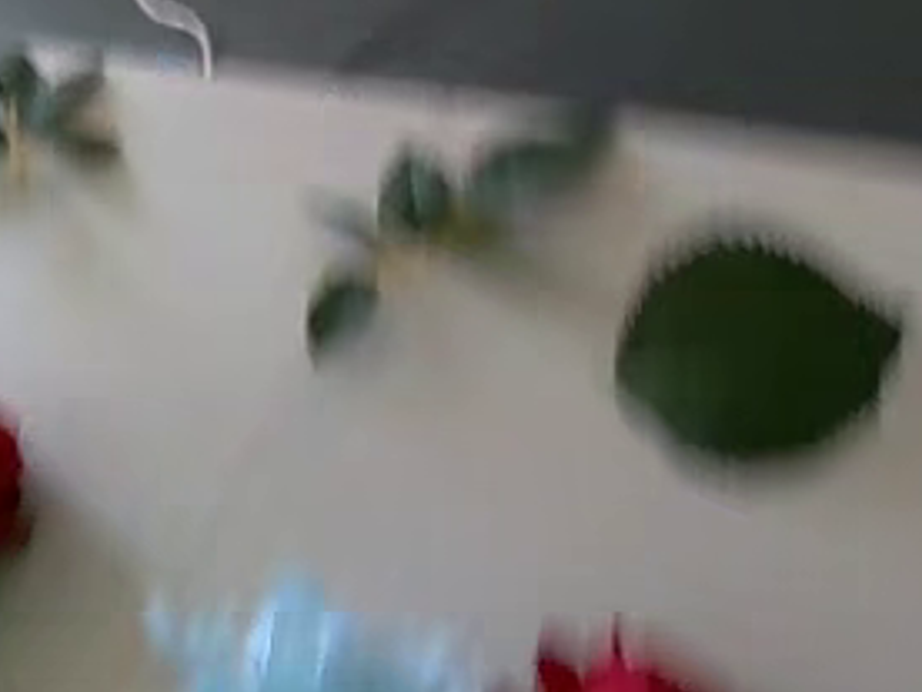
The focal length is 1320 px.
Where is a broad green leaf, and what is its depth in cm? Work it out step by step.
Location: (719, 346)
Edges: (645, 288), (849, 422)
Apparent size = √((849 - 645)² + (422 - 288)²) = 244 px
Actual size ≈ 8.3 cm
Distance = focal length · actual size / apparent size = 1320 · 8.3 / 244 = 44.9 cm
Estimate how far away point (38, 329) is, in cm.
58.8
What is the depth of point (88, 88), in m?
0.680
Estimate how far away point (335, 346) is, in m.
0.533
